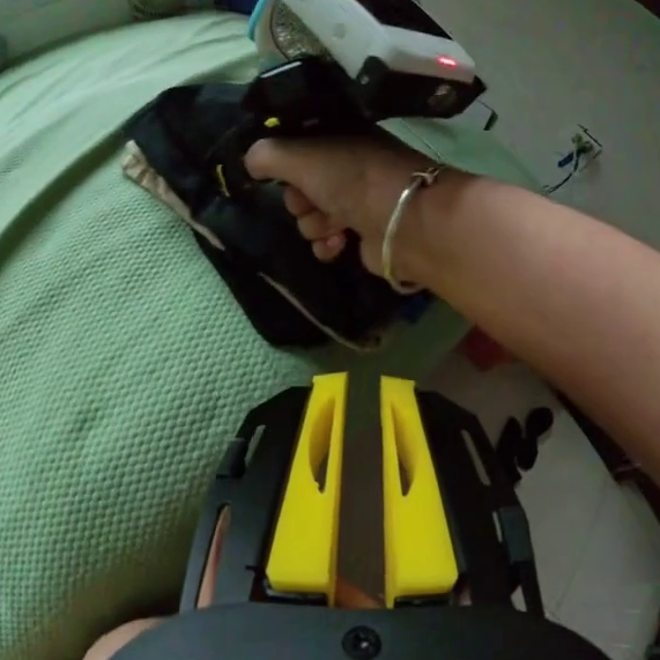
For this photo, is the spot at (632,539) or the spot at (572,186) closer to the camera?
The spot at (572,186).

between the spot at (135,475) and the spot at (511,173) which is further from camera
The spot at (511,173).

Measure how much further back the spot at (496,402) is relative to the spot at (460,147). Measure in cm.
45 cm.

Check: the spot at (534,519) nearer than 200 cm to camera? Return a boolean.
True

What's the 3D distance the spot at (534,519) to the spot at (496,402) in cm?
58 cm.

